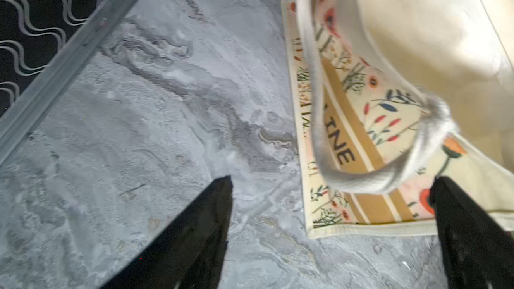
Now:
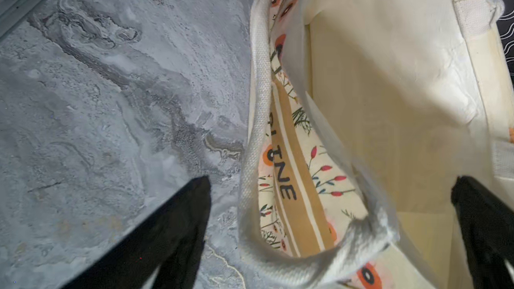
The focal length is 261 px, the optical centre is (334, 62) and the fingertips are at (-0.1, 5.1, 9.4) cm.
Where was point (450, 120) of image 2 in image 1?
[479, 75]
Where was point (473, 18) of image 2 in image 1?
out of view
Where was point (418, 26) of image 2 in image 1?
out of view
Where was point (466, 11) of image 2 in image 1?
out of view
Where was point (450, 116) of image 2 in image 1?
[477, 71]
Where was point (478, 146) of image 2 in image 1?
[509, 91]
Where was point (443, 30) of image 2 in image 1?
out of view
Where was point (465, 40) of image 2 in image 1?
out of view
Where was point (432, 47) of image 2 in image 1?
[451, 12]
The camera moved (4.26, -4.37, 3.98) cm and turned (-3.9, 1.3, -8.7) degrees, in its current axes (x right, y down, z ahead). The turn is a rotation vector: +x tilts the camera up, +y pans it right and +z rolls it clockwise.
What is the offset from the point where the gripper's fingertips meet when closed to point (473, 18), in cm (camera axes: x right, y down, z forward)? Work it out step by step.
Match in image 1: out of view, so can't triangulate
Depth by eye ≈ 25.6 cm
Right of the camera ≈ 13.8 cm
Down from the camera ≈ -4.1 cm
Offset = (right, down, depth) - fingertips = (13.8, -4.1, 25.6) - (-0.1, 5.1, 9.4) = (13.9, -9.2, 16.2) cm
Between the fingers? no
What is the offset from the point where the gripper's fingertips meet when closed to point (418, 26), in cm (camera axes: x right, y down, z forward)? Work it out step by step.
Match in image 1: out of view, so can't triangulate
Depth by eye ≈ 28.5 cm
Right of the camera ≈ 9.3 cm
Down from the camera ≈ -3.8 cm
Offset = (right, down, depth) - fingertips = (9.3, -3.8, 28.5) - (-0.1, 5.1, 9.4) = (9.4, -8.9, 19.1) cm
Between the fingers? no
